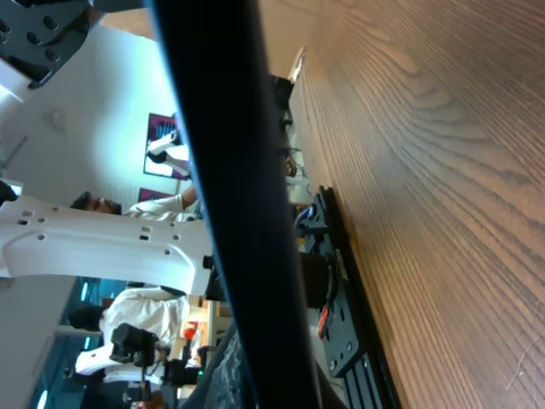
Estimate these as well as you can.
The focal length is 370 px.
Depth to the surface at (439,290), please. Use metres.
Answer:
~0.292 m.
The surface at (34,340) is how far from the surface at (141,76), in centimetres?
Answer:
~292.2 cm.
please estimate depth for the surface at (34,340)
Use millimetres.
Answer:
~3811 mm.
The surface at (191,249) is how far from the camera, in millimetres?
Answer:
~353 mm.
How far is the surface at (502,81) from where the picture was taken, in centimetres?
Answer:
~26.6 cm.
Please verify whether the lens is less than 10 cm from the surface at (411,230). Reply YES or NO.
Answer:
NO.
